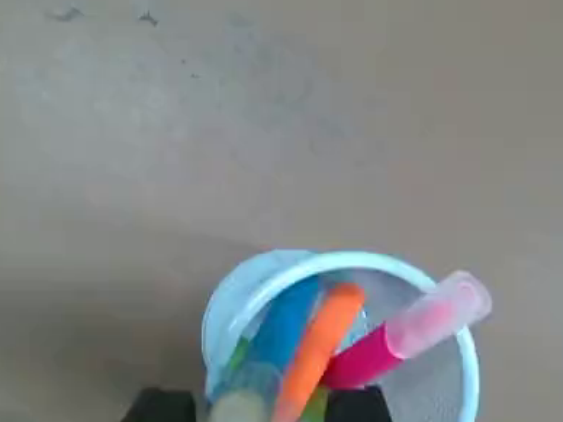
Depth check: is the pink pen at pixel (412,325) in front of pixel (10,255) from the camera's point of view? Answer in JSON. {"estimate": true}
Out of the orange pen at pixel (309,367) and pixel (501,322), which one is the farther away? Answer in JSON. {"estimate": "pixel (501,322)"}
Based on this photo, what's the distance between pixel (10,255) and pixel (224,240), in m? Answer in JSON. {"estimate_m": 0.091}
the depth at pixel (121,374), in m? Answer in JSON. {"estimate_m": 0.250}
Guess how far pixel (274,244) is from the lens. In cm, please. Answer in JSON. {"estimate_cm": 26.6}
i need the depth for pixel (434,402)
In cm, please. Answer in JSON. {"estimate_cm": 20.0}
